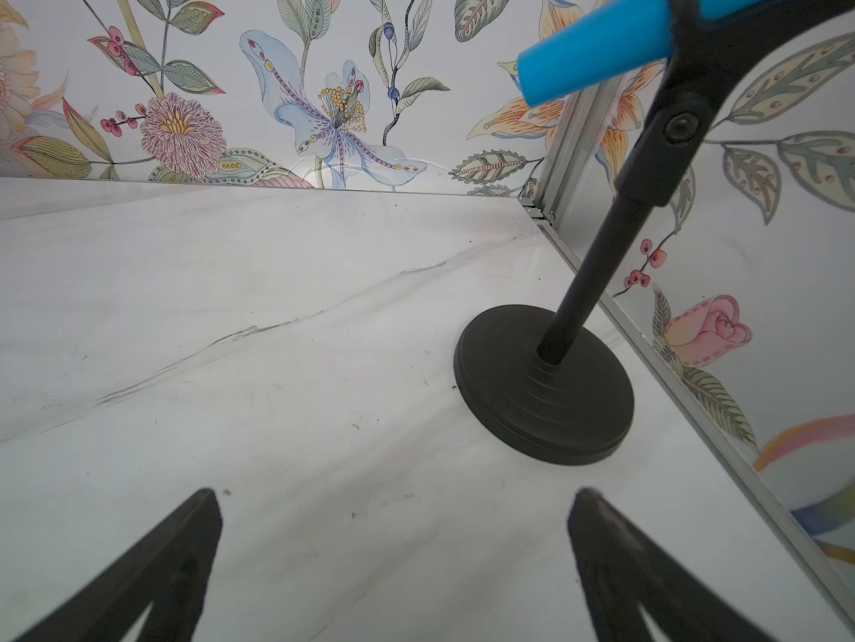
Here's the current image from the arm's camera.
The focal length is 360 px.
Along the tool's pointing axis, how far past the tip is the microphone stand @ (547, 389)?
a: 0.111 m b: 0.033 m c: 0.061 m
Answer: a
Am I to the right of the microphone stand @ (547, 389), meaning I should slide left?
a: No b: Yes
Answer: a
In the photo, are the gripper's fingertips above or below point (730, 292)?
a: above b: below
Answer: b
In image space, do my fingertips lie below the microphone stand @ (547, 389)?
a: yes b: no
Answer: a
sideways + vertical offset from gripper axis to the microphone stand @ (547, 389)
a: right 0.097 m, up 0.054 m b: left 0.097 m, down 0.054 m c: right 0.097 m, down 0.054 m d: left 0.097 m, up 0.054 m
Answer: c
